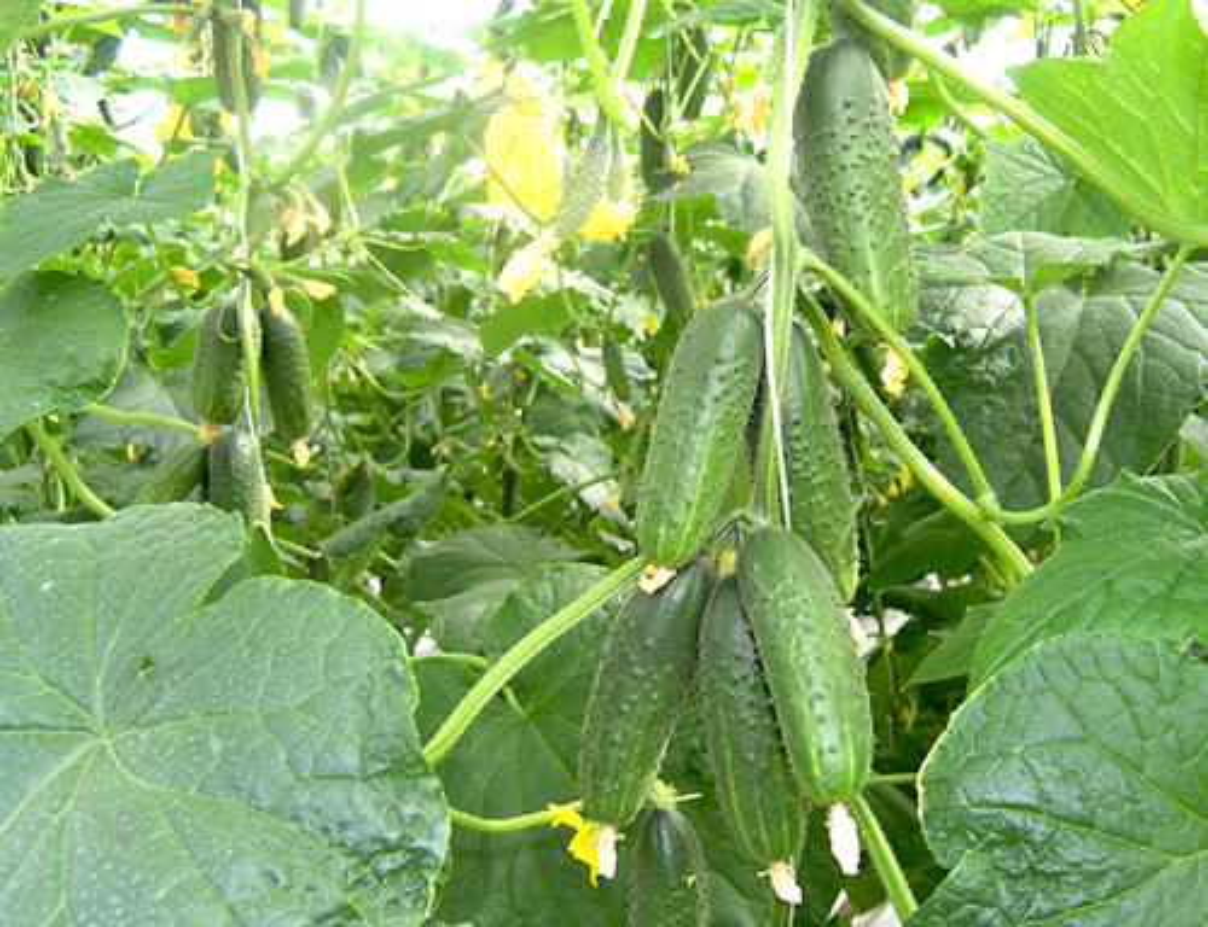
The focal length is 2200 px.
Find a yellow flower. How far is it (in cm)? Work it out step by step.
Location: (581, 836)
Endpoints: (552, 802), (597, 875)
Apparent size = √((597 - 552)² + (875 - 802)²) = 86 px
Real size ≈ 2.9 cm
Depth = focal length × real size / apparent size = 2200 × 2.9 / 86 = 74.2 cm
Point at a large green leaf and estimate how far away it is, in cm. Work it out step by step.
Location: (474, 578)
Endpoints: (421, 611), (544, 537)
Apparent size = √((544 - 421)² + (611 - 537)²) = 144 px
Real size ≈ 8.7 cm
Depth = focal length × real size / apparent size = 2200 × 8.7 / 144 = 132.9 cm
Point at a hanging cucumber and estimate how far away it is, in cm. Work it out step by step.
Location: (747, 744)
Endpoints: (713, 590), (783, 899)
Apparent size = √((783 - 713)² + (899 - 590)²) = 317 px
Real size ≈ 10.1 cm
Depth = focal length × real size / apparent size = 2200 × 10.1 / 317 = 70.1 cm
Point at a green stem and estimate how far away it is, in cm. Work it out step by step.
Location: (909, 447)
Endpoints: (805, 300), (1020, 578)
Apparent size = √((1020 - 805)² + (578 - 300)²) = 351 px
Real size ≈ 12.6 cm
Depth = focal length × real size / apparent size = 2200 × 12.6 / 351 = 79.0 cm
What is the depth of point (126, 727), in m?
0.723
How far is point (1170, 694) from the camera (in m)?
0.723
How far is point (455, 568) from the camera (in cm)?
133.1
